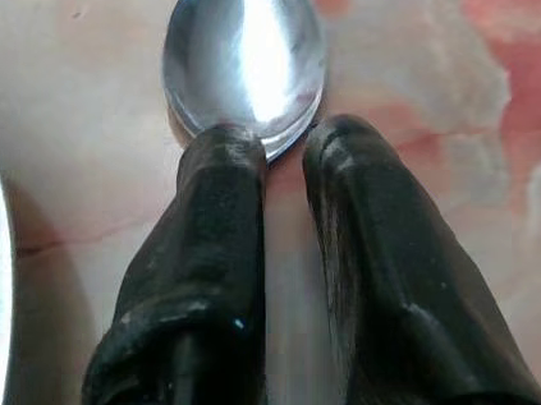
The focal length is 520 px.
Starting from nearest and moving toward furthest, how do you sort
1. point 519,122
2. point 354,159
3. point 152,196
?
point 354,159
point 152,196
point 519,122

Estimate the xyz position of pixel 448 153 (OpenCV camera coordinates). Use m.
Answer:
(0.043, -0.012, 0.125)

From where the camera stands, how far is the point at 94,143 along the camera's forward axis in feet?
0.38

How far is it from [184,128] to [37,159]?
0.03 m

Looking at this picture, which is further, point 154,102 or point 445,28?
point 445,28

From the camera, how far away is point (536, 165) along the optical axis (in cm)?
12.5

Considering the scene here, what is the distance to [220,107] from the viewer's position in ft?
0.40

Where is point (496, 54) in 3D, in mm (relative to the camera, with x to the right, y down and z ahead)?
(63, -41, 143)

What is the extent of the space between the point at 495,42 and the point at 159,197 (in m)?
0.10

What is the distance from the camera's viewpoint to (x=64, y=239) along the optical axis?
104 mm

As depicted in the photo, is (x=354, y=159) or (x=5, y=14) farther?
(x=5, y=14)

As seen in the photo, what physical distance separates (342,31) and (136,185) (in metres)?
0.07

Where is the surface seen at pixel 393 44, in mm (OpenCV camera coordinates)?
(34, -44, 141)

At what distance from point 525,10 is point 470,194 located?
2.86 inches

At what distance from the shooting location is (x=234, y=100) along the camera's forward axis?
0.12 metres

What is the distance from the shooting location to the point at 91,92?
0.405ft

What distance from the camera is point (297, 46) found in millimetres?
135

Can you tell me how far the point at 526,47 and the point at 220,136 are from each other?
9.9cm

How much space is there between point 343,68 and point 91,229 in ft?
0.24

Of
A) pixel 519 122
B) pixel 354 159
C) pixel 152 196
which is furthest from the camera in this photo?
pixel 519 122

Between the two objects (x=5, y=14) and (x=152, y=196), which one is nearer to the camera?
(x=152, y=196)

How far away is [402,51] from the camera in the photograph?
0.459 ft

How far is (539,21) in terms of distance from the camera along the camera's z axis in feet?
0.50
